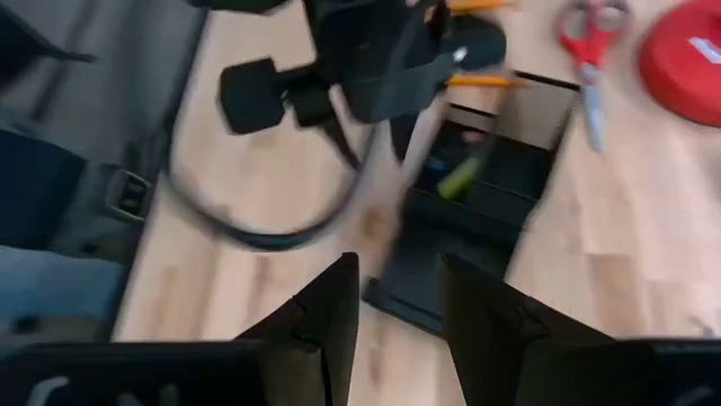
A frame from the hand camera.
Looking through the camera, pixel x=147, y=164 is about 42.1 cm away.
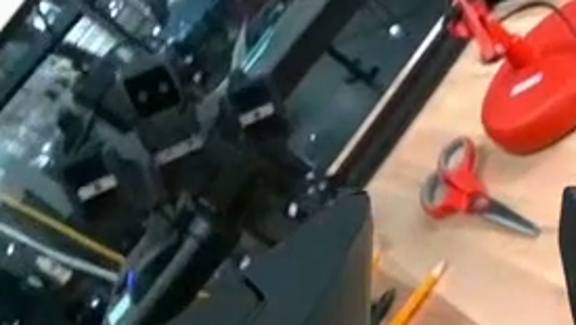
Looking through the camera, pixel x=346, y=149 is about 86.7 cm away.
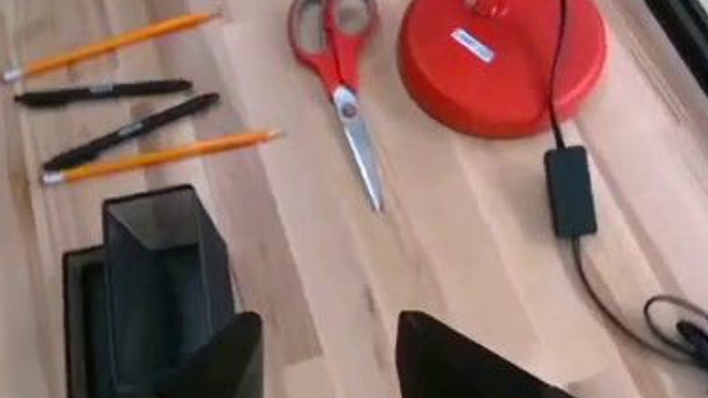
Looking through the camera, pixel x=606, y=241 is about 42.9 cm away.
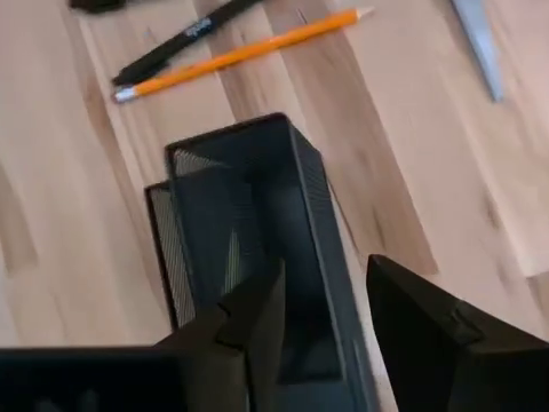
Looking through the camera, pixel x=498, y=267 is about 21.1 cm away.
